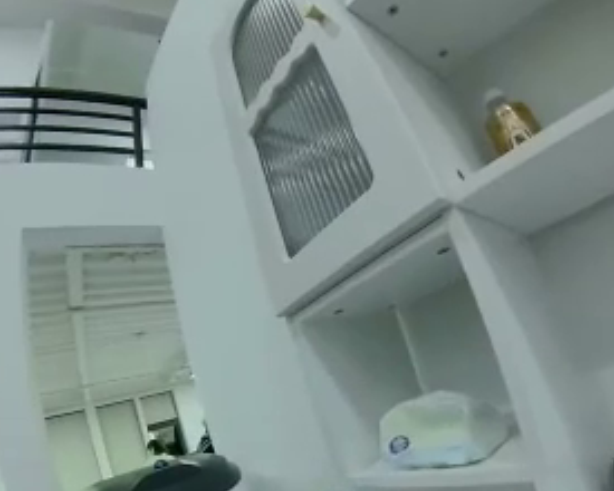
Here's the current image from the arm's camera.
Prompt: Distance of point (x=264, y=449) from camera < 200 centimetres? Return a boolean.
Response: True

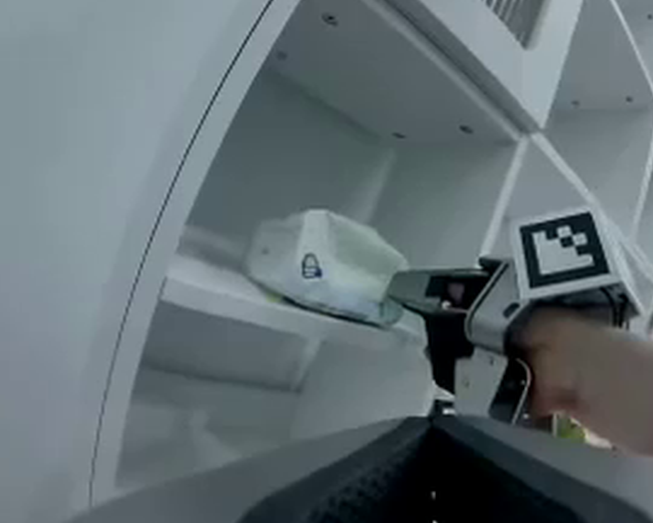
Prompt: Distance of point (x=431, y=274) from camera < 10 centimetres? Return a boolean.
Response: False

